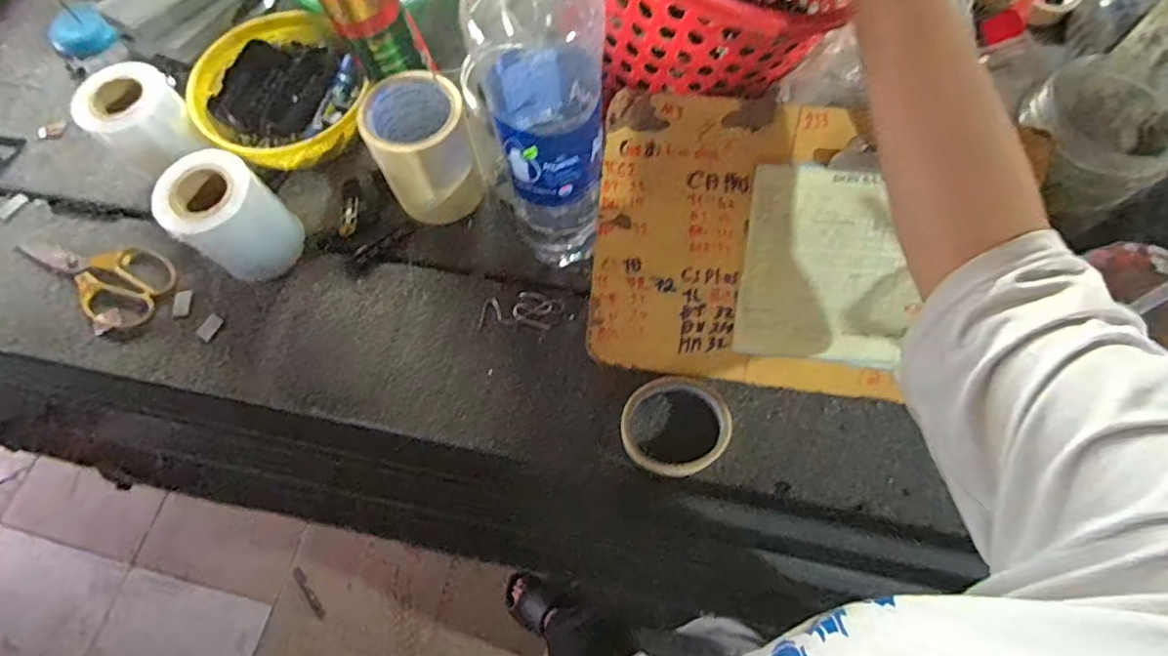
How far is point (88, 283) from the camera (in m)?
0.577
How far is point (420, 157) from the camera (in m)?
0.508
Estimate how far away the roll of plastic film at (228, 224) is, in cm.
53.8
